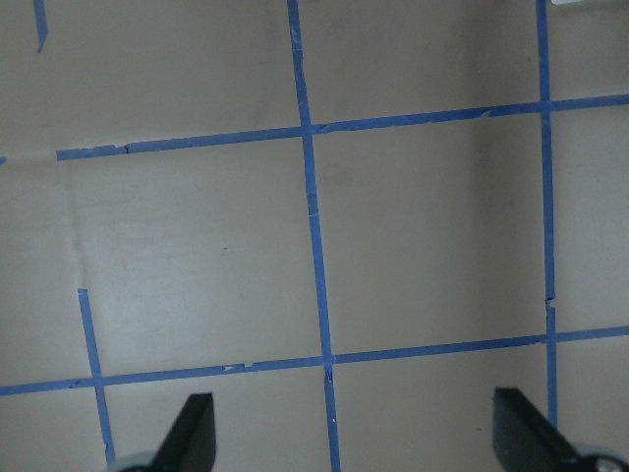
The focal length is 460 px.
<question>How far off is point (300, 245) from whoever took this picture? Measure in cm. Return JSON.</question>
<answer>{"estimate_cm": 47.0}</answer>
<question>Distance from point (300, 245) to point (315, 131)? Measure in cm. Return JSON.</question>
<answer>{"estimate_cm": 11.6}</answer>
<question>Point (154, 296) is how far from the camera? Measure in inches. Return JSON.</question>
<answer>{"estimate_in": 18.7}</answer>
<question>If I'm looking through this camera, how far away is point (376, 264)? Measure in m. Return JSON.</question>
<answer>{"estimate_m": 0.474}</answer>
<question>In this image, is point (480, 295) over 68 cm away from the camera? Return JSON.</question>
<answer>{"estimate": false}</answer>
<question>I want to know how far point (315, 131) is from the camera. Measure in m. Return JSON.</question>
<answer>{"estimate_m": 0.452}</answer>
